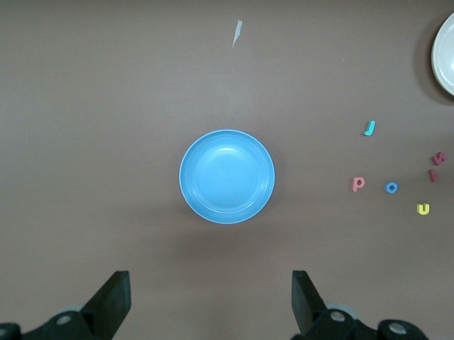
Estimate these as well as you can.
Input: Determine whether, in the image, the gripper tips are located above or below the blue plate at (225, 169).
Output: below
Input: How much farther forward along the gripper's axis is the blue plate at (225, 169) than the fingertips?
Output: 42.5 cm
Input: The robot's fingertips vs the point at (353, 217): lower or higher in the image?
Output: lower
